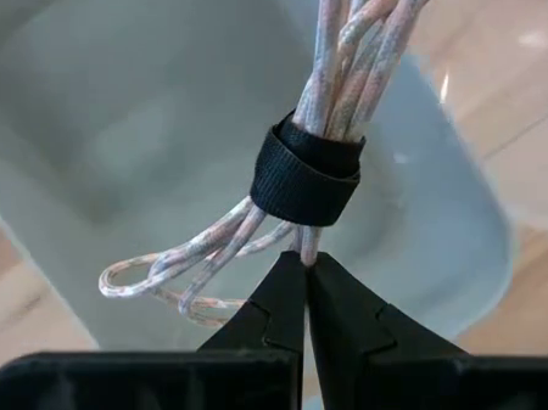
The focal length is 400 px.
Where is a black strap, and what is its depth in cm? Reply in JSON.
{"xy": [307, 173], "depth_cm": 8.5}
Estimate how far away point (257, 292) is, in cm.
8.0
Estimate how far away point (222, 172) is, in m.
0.194
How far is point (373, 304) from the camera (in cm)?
7.4
